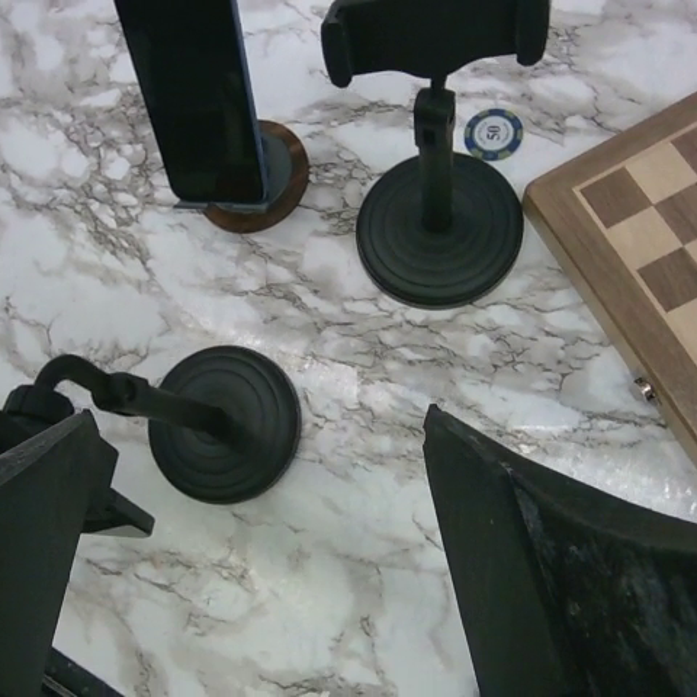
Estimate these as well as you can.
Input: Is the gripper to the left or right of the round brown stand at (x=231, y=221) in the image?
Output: right
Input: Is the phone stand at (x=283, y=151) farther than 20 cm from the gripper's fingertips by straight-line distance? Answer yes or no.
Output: yes
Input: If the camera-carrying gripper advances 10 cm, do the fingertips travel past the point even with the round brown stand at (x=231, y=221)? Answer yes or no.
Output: no
